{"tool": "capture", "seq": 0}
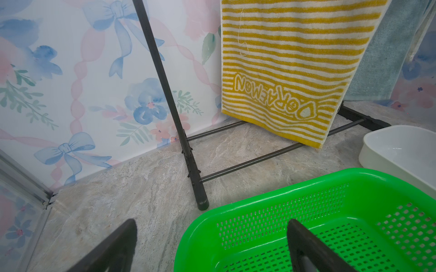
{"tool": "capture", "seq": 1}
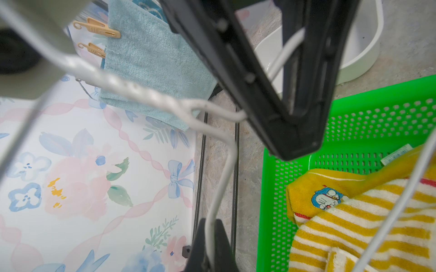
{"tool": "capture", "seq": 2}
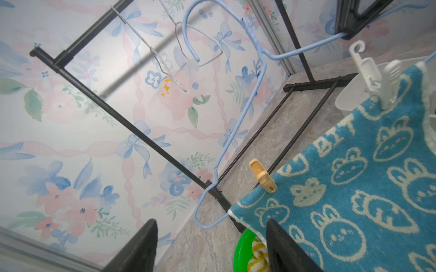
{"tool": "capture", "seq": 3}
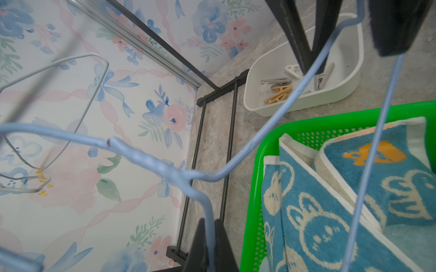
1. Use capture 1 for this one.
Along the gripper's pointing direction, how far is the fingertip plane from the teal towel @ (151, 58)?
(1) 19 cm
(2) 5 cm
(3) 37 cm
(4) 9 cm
3
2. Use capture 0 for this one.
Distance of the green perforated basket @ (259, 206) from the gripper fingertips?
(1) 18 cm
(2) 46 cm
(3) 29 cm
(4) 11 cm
1
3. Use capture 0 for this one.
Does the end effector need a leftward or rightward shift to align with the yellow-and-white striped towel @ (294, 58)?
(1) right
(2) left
1
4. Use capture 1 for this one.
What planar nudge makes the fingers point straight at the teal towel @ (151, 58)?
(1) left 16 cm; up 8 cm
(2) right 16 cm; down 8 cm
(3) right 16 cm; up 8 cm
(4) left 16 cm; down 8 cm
1
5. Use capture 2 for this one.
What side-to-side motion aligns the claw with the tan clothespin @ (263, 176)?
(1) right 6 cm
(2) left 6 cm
1
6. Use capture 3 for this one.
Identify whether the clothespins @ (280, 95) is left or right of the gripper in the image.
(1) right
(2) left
1
